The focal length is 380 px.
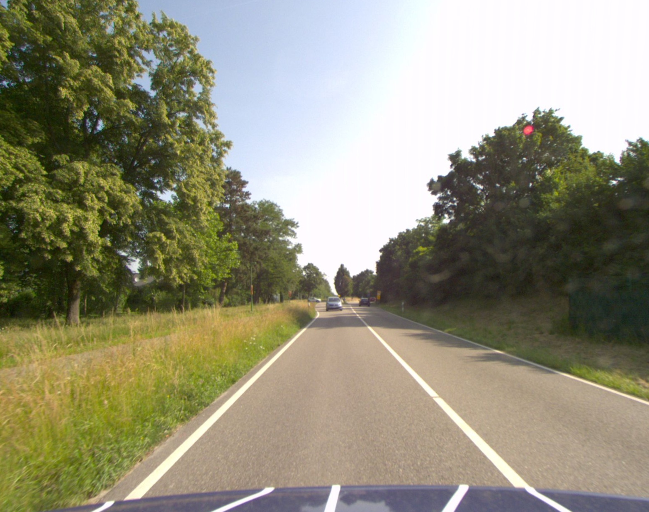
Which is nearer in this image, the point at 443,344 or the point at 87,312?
the point at 443,344

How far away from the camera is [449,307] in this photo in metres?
31.3

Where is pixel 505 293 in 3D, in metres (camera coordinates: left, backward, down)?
(-11.33, -23.00, 2.40)

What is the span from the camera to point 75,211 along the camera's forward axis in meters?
16.3

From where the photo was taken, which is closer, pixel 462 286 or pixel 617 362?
pixel 617 362

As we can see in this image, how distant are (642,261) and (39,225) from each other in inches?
891

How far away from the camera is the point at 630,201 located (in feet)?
48.7

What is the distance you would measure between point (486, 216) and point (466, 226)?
3.78m

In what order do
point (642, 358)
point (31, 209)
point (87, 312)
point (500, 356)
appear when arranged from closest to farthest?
1. point (642, 358)
2. point (500, 356)
3. point (31, 209)
4. point (87, 312)

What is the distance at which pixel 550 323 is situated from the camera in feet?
49.9

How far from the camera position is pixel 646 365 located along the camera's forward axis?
762 cm

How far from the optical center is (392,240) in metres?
69.2

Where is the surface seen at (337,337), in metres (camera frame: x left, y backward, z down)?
(-0.53, -14.28, 3.19)

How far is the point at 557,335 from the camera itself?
11967mm

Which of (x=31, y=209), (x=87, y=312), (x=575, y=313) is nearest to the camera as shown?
(x=575, y=313)

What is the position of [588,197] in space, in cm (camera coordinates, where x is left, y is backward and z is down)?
(-1082, -1543, -234)

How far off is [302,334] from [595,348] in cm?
1053

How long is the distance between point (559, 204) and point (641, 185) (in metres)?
3.99

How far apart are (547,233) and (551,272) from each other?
10.4 ft

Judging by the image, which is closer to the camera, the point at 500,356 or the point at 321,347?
the point at 500,356

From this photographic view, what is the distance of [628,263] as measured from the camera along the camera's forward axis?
1364cm

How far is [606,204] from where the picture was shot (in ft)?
49.1

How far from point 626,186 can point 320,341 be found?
12837 millimetres
